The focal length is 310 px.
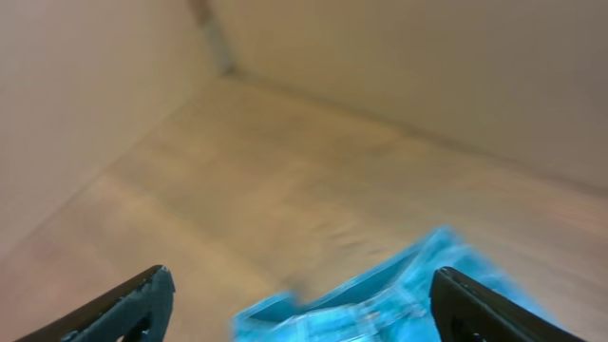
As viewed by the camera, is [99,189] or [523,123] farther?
[99,189]

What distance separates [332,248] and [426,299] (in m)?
0.146

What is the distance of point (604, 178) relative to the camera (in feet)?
1.535

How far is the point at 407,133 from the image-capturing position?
592 mm

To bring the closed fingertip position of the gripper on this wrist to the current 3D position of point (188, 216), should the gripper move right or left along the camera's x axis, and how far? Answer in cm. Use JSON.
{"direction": "left", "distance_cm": 20.2}

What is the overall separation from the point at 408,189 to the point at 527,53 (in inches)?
9.73

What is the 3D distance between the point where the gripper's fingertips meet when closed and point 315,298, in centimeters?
37.0

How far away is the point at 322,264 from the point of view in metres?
0.463

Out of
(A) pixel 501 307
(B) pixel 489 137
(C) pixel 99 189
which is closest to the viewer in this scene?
(A) pixel 501 307

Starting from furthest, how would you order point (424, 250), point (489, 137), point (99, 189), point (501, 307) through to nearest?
point (99, 189) > point (489, 137) > point (424, 250) > point (501, 307)

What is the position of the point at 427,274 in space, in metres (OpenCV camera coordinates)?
(0.176, 0.145, 0.427)

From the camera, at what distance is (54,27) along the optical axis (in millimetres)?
499

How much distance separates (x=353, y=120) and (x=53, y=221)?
24.55 inches

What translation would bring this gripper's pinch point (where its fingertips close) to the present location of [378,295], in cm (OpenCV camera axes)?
(10.6, 13.8, 32.5)

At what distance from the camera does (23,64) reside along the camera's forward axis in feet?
1.583

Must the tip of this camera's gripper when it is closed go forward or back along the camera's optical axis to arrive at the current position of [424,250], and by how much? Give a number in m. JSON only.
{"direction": "forward", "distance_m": 0.355}

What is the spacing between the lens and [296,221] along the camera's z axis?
51.2 centimetres

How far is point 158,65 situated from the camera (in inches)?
26.42

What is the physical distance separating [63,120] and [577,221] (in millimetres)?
857

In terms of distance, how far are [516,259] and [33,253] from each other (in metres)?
0.795

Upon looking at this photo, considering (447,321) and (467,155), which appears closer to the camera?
(447,321)

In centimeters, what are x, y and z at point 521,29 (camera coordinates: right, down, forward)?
(26.7, -17.0, 37.1)

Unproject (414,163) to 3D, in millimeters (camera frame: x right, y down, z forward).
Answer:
(202, -10, 548)

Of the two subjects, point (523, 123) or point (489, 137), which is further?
point (489, 137)

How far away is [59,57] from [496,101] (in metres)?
0.714

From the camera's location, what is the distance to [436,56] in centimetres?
45.9

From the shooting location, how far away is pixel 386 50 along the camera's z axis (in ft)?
1.643
